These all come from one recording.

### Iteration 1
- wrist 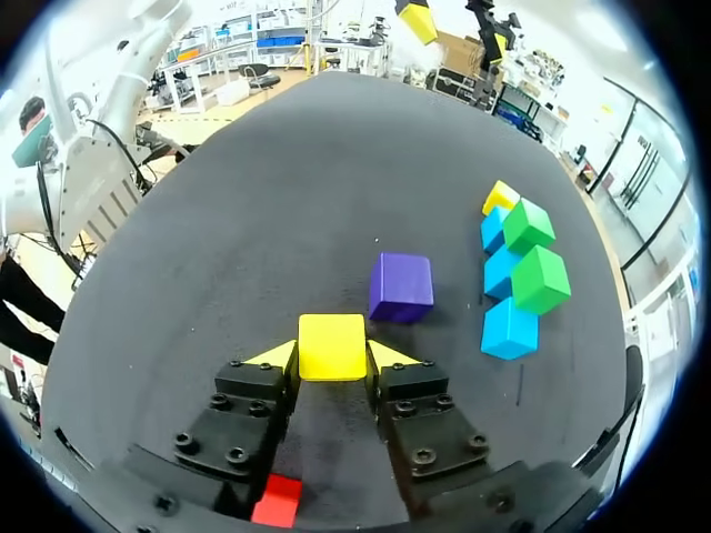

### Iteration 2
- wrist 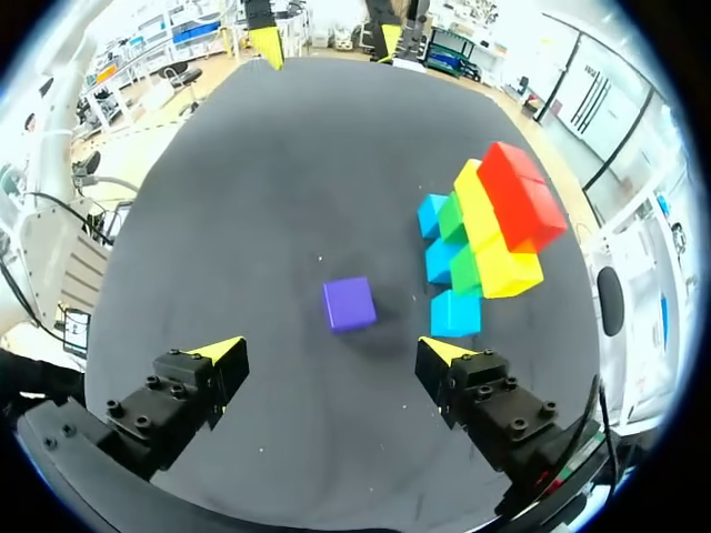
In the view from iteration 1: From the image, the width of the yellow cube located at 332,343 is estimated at 30 millimetres.
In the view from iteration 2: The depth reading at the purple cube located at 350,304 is 146 millimetres.
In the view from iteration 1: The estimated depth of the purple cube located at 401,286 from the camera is 116 millimetres.
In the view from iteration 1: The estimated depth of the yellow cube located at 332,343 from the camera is 99 millimetres.
